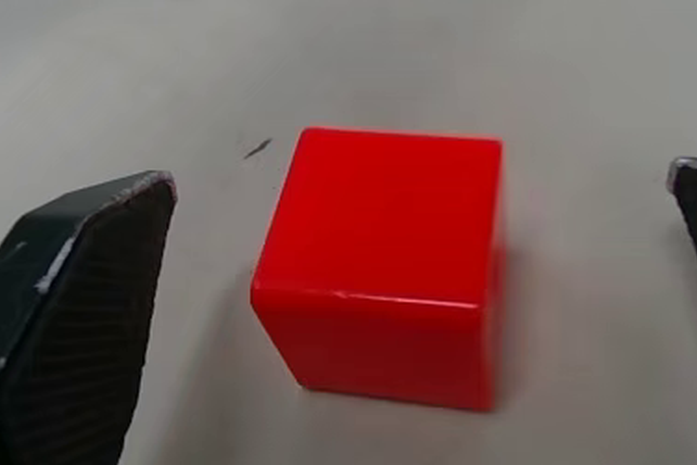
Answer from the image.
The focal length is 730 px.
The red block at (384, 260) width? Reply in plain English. Side to side, the width of the red block at (384, 260) is about 3.0 centimeters.
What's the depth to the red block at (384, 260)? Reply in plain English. The range from the camera to the red block at (384, 260) is 9.0 centimeters.
